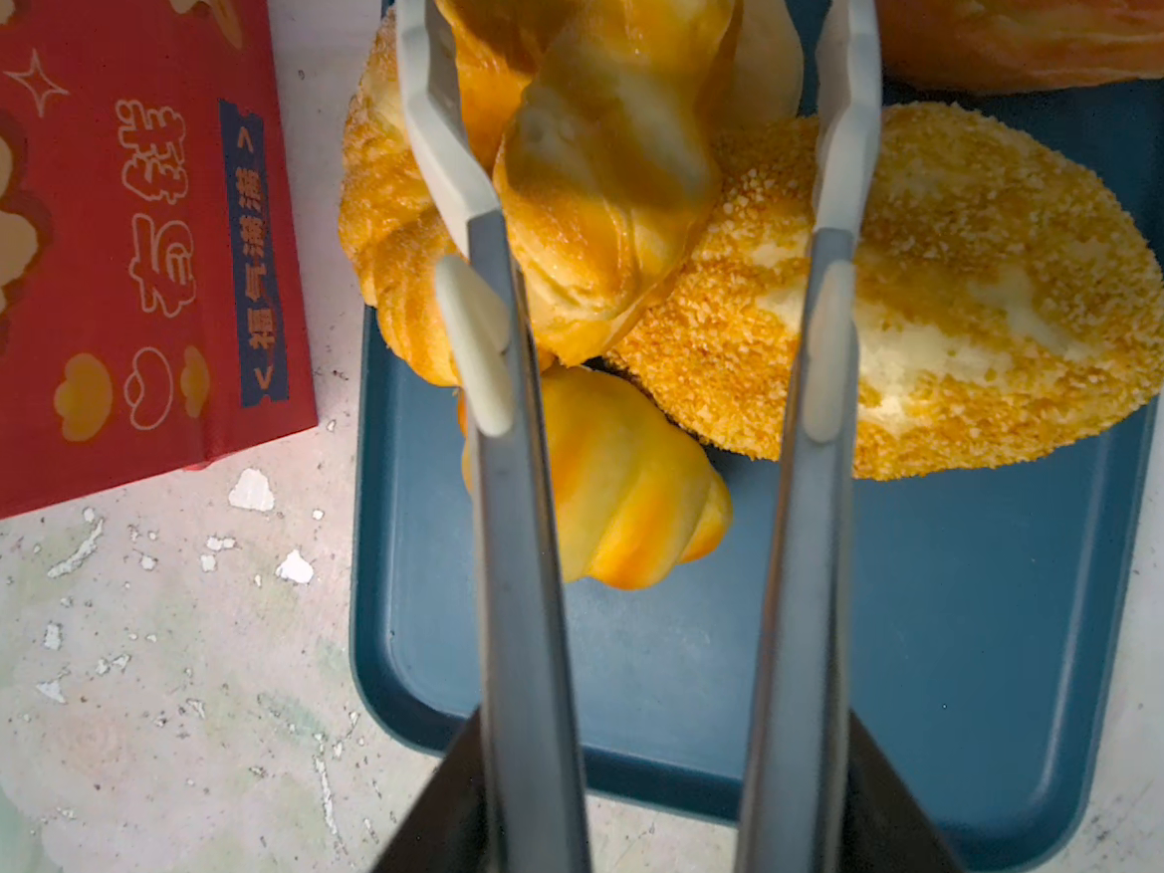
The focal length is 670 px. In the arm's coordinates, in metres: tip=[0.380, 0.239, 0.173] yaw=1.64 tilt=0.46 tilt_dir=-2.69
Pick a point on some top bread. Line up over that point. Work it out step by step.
Top bread: at (598, 88)
Spot straight below the gripper: (644, 735)
Gap right in the image ≈ -0.020 m
Gap up in the image ≈ 0.103 m
Image right, in the arm's axes = (cos(yaw), sin(yaw)) = (cos(1.64), sin(1.64)) = (-0.069, 0.998)
Image up, in the arm's axes = (-sin(yaw), cos(yaw)) = (-0.998, -0.069)
Move = gap right × image right + gap up × image up = -0.020 × (-0.069, 0.998) + 0.103 × (-0.998, -0.069) = (-0.101, -0.027) m
New position = tip + move = (0.380, 0.239) + (-0.101, -0.027) = (0.279, 0.212) m
Distance to move = √((-0.101)² + (-0.027)²) = 0.105 m
Lined up before moving (within 0.02 m)? 0.105 ≥ 0.02, so no
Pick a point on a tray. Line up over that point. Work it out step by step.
Tray: at (921, 601)
Spot straight below the gripper: (644, 735)
Gap right in the image ≈ 0.071 m
Gap up in the image ≈ -0.038 m (as if seen from straight overhead; perspective puts the point's pixel above the landing spot)
Image right, in the arm's axes = (cos(yaw), sin(yaw)) = (cos(1.64), sin(1.64)) = (-0.069, 0.998)
Image up, in the arm's axes = (-sin(yaw), cos(yaw)) = (-0.998, -0.069)
Move = gap right × image right + gap up × image up = 0.071 × (-0.069, 0.998) + (-0.038) × (-0.998, -0.069) = (0.033, 0.073) m
New position = tip + move = (0.380, 0.239) + (0.033, 0.073) = (0.413, 0.312) m
Distance to move = √(0.033² + 0.073²) = 0.080 m
Lined up before moving (within 0.02 m)? 0.080 ≥ 0.02, so no
